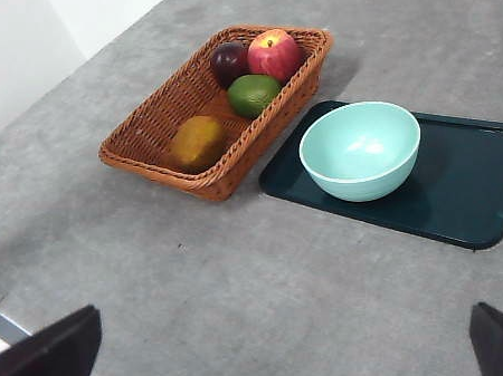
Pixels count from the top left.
- How far is the dark tray located at (x=478, y=184) in front of your fingers, counting only the direction they point?
- 14.1in
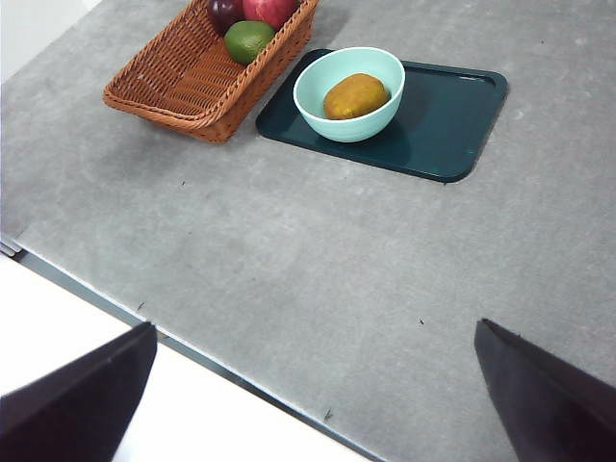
- How far is the bowl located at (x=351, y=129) in front of your fingers, counting only the direction they point?
- 13.9in
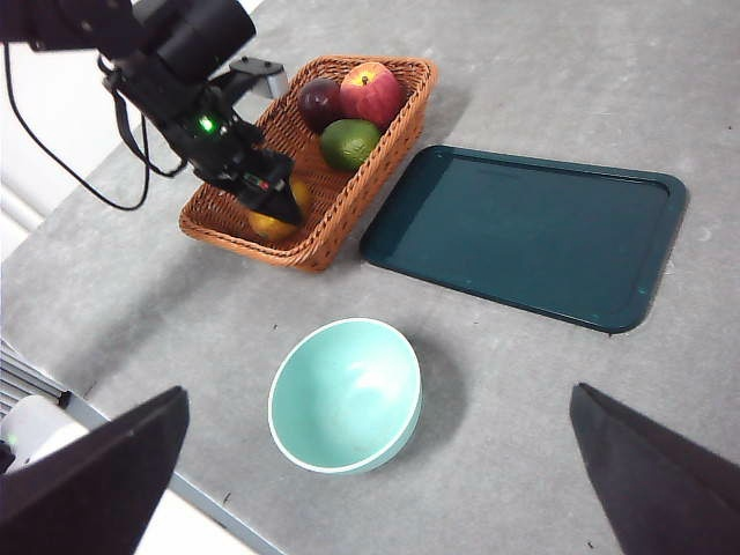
- How far is the dark green tray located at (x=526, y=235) in front of your fingers, counting only the direction they point?
- 13.7in
